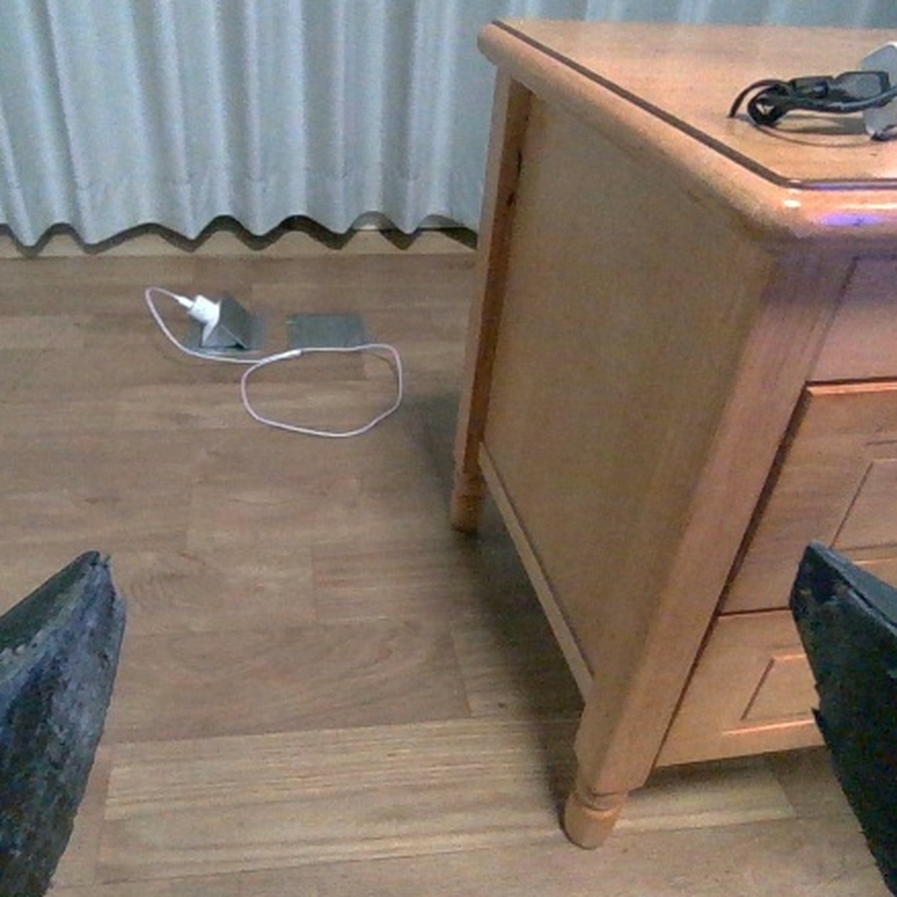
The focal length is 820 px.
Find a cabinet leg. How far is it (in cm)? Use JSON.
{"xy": [592, 814], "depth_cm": 60.2}
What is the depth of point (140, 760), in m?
0.69
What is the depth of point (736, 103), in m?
0.40
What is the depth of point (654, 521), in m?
0.45
